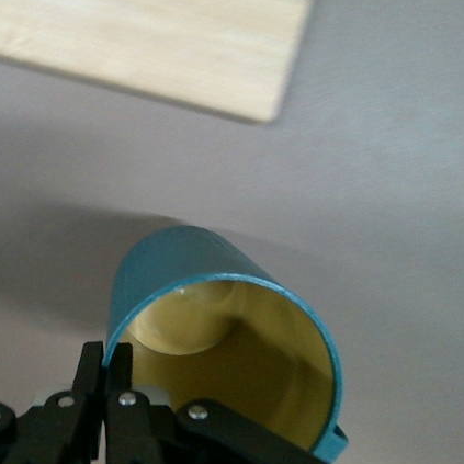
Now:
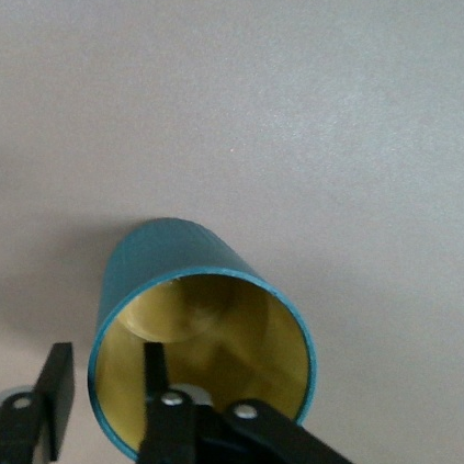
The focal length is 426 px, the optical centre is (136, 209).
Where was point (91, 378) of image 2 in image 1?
moved
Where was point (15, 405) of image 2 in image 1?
on the gripper
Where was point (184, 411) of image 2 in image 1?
on the gripper
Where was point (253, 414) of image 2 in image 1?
on the gripper
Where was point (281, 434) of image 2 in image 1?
on the gripper
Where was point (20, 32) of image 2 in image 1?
out of view
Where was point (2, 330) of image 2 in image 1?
out of view
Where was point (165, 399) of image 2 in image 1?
on the gripper
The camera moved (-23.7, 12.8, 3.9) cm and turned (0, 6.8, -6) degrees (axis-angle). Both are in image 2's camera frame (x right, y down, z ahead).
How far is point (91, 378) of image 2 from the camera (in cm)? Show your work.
In image 1: it moved, so can't triangulate
Depth ≈ 14.1 cm
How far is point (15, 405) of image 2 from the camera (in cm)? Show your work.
In image 1: it moves with the camera, so can't triangulate
Depth ≈ 11.5 cm
